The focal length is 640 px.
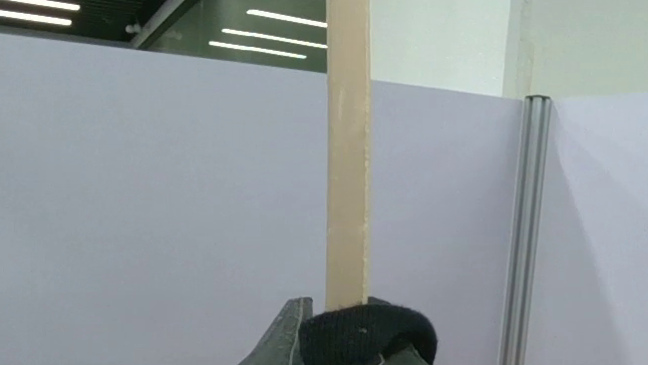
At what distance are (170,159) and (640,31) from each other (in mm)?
1009

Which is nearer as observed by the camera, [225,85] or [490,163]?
[225,85]

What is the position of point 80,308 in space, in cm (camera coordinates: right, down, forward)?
(-33.2, 17.3, 86.7)

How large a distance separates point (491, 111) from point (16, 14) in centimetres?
406.7

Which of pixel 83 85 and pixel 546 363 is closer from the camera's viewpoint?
pixel 83 85

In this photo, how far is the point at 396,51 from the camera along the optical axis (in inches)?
63.35

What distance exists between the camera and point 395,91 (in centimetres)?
99.7

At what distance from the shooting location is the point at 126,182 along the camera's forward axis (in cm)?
88.1

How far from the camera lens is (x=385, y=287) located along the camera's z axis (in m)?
1.012

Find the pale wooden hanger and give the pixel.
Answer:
(348, 111)

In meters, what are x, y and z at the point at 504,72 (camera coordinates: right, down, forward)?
(0.342, -0.206, 1.233)

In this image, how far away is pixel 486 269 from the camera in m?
1.084

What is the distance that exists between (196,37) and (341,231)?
435.9 centimetres

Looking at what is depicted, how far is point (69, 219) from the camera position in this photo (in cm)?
86.0

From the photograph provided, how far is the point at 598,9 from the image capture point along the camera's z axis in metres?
1.301

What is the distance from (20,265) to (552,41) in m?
1.018

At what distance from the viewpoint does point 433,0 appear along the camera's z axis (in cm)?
147.3

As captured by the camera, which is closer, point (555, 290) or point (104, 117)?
point (104, 117)
